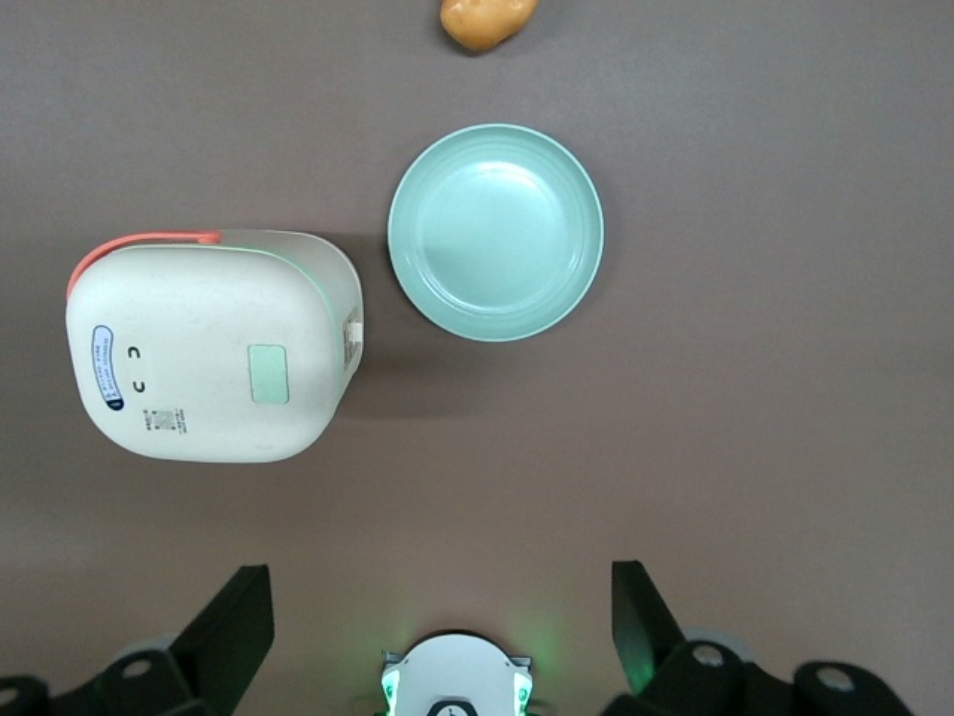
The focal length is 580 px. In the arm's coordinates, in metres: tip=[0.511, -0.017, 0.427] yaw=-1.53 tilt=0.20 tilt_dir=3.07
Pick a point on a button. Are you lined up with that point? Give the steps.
Button: pixel (266, 358)
Spot straight below the gripper: (484, 271)
Error right in the image ≈ -0.149 m
Error up in the image ≈ -0.027 m
Image right, in the arm's axes = (cos(yaw), sin(yaw)) = (cos(-1.53), sin(-1.53)) = (0.041, -0.999)
Image up, in the arm's axes = (-sin(yaw), cos(yaw)) = (0.999, 0.041)
Move = error right × image right + error up × image up = -0.149 × (0.041, -0.999) + (-0.027) × (0.999, 0.041) = (-0.033, 0.148) m
Target = tip + move = (0.511, -0.017) + (-0.033, 0.148) = (0.478, 0.131) m
Length of the move = √((-0.033)² + 0.148²) = 0.152 m
Lined up (within 0.02 m)? 0.152 ≥ 0.02, so no
